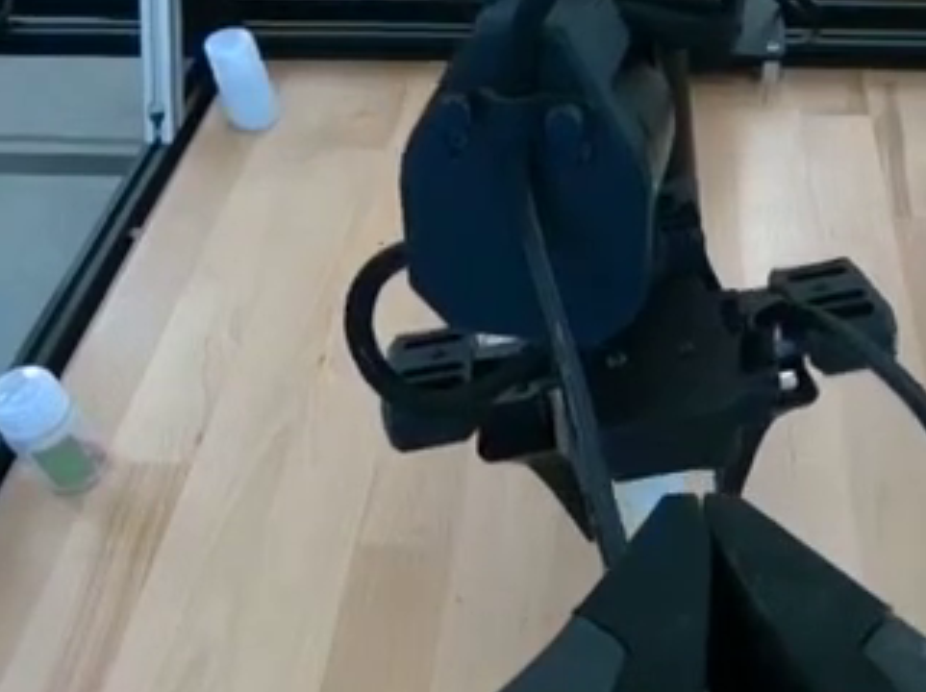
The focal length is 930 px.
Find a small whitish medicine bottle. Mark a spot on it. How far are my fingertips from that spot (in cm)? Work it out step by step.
Where the fingertips would meet: pixel (694, 544), depth ≈ 10.9 cm
Small whitish medicine bottle: pixel (27, 407), depth ≈ 42.8 cm
Ahead = object depth - fingertip depth = 42.8 - 10.9 = 31.9 cm
Right of the fingertips ≈ -27.8 cm
Down from the fingertips ≈ -0.8 cm
Distance = √(ahead² + right² + down²) = √(31.9² + (-27.8)² + (-0.8)²) = 42.3 cm
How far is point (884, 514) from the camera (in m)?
0.446
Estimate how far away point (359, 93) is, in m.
0.687
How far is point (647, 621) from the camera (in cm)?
7.4
